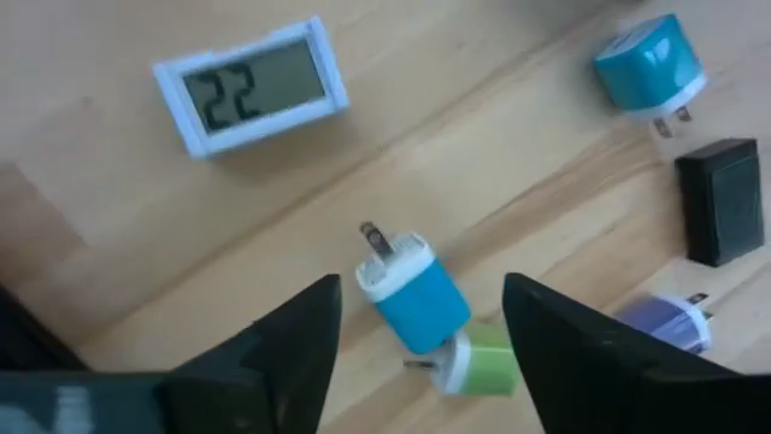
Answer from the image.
(1) With a horizontal ruler's zero at the left edge of the photo, which has the larger reading, the green block located at (478, 364) or the small white digital clock located at (252, 83)?
Solution: The green block.
(2) Which thirds line would the small white digital clock located at (252, 83) have to cross the centre of the frame to reach: left or right?
Solution: Right.
